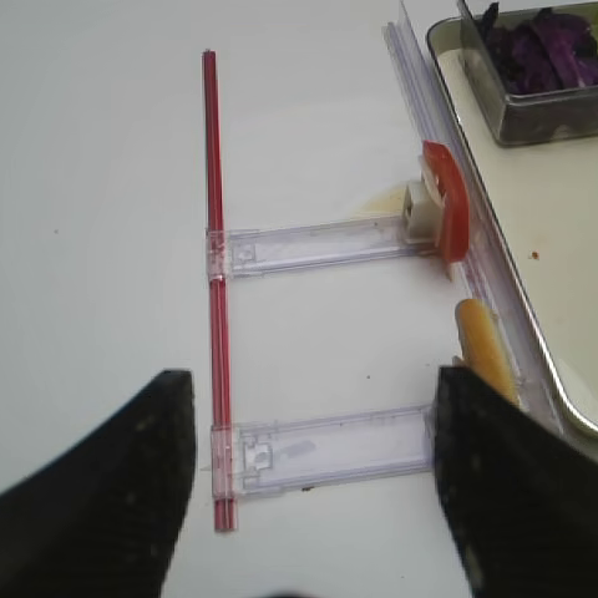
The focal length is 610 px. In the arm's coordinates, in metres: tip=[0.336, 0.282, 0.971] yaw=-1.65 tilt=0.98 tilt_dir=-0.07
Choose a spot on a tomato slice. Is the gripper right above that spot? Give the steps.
Tomato slice: pixel (452, 242)
Going straight down, the gripper lands at: (322, 579)
Offset right in the picture ≈ 0.083 m
Offset up in the picture ≈ 0.173 m
Picture right, in the arm's axes = (cos(yaw), sin(yaw)) = (cos(-1.65), sin(-1.65)) = (-0.079, -0.997)
Picture up, in the arm's axes = (-sin(yaw), cos(yaw)) = (0.997, -0.079)
Move = offset right × picture right + offset up × picture up = 0.083 × (-0.079, -0.997) + 0.173 × (0.997, -0.079) = (0.166, -0.096) m
Goal = tip + move = (0.336, 0.282) + (0.166, -0.096) = (0.502, 0.186) m
Distance to move = √(0.166² + (-0.096)²) = 0.192 m
Lined up (within 0.02 m)? 0.192 ≥ 0.02, so no
